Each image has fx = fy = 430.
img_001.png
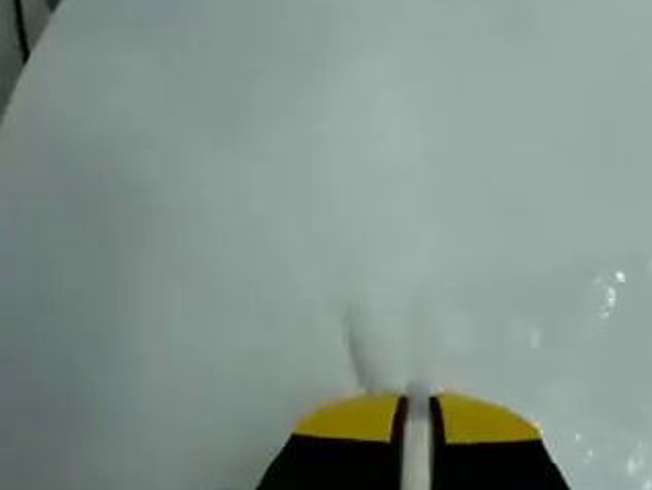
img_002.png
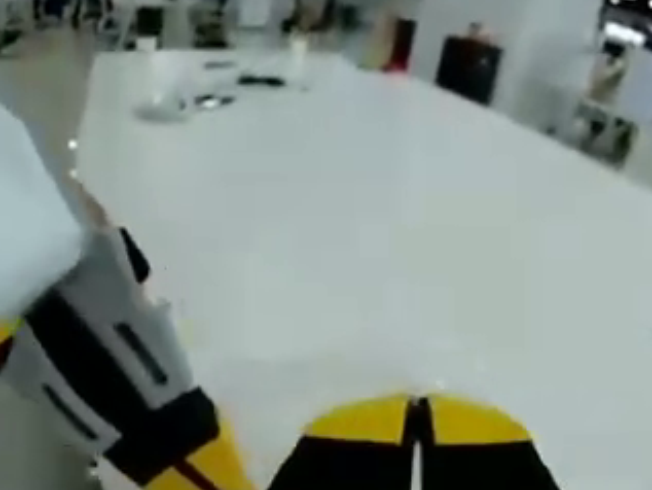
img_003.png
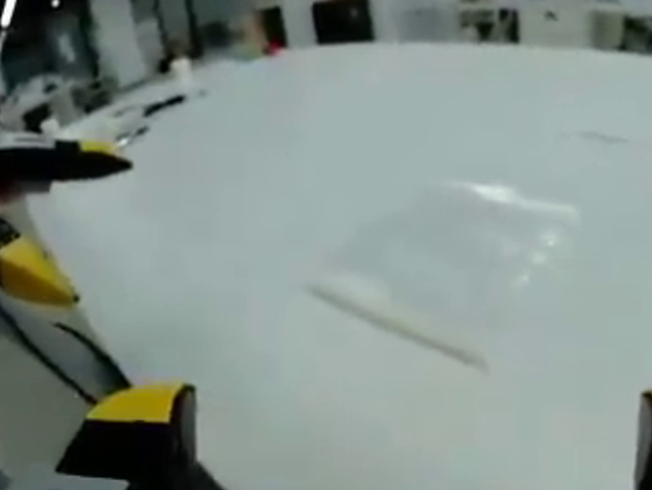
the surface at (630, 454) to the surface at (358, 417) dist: 16.4 cm
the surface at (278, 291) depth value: 38.1 cm
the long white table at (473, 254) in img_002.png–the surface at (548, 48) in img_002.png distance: 243.0 cm
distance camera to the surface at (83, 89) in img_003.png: 390.3 cm
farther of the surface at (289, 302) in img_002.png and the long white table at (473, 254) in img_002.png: The long white table at (473, 254) in img_002.png
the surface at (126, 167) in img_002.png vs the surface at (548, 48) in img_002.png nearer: The surface at (126, 167) in img_002.png
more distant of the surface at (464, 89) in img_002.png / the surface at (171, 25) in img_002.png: The surface at (171, 25) in img_002.png
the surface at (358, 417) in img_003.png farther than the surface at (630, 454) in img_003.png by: 7.9 cm
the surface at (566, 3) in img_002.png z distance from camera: 214.3 cm
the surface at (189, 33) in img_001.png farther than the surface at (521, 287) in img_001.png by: 3.3 cm
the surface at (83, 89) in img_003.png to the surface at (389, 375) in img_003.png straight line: 477.6 cm
